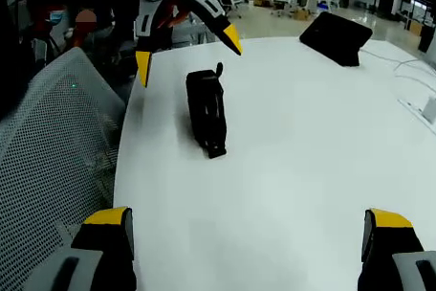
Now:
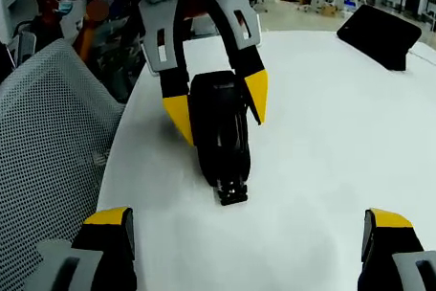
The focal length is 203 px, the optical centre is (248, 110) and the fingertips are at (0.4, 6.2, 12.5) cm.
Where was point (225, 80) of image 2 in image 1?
[209, 74]
